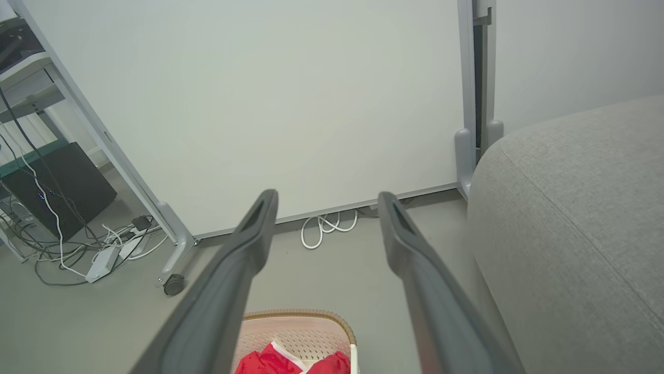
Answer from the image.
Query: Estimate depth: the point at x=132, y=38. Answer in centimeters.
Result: 58.1 centimeters
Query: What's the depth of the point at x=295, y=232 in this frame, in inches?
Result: 35.5 inches
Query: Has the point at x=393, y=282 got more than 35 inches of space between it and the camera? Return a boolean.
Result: false
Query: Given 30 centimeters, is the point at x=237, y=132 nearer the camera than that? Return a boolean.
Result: false
